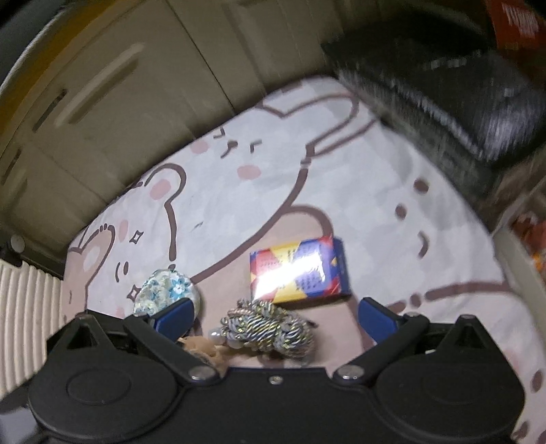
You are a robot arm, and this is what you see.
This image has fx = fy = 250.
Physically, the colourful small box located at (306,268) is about 9.5 centimeters in length.
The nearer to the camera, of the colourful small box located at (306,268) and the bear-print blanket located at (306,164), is the colourful small box.
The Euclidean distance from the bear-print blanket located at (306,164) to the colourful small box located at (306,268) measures 14.9 centimeters.
